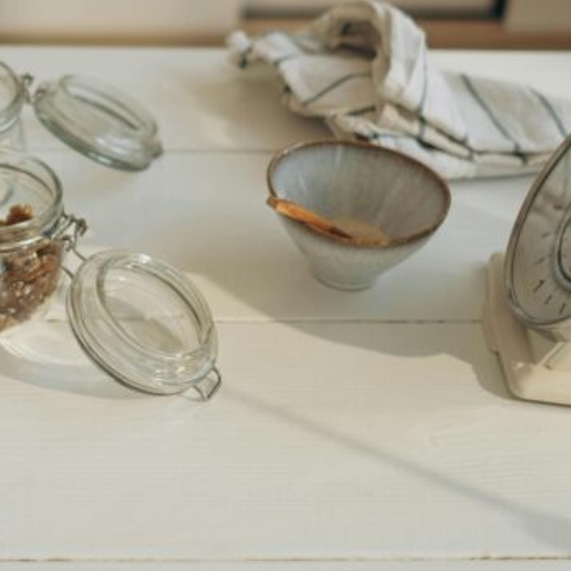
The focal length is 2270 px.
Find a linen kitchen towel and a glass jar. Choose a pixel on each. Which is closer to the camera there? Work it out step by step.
Linen kitchen towel: at (408, 92), depth ≈ 170.7 cm
Glass jar: at (25, 260), depth ≈ 149.7 cm
Depths: 149.7 < 170.7
Closer: glass jar
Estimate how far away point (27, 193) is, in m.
1.561
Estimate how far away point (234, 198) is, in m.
1.676
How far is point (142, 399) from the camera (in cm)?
147.9
